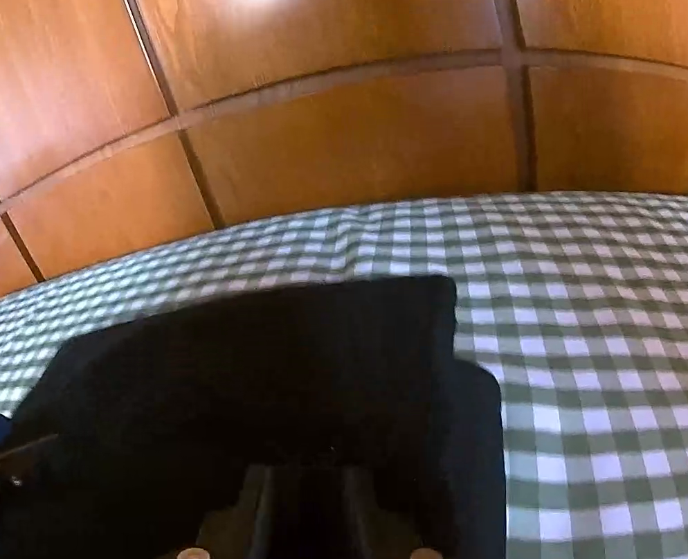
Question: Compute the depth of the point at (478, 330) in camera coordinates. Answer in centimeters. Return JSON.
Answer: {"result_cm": 26.2}

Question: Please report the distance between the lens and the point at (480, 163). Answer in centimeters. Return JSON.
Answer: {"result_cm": 47.1}

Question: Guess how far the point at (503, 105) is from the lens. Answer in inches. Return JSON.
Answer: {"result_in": 16.9}

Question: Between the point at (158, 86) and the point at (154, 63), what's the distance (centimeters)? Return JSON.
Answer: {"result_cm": 3.2}

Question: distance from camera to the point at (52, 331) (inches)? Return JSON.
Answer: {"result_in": 16.3}

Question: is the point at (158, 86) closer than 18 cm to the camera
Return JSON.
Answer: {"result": false}

